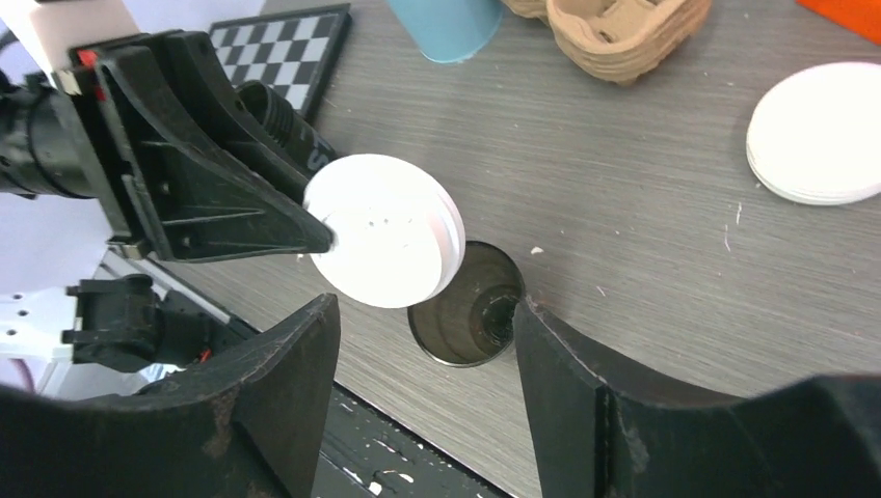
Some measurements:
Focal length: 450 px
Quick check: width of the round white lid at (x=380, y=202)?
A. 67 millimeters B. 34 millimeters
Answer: A. 67 millimeters
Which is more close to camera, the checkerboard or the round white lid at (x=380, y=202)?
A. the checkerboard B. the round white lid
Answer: B. the round white lid
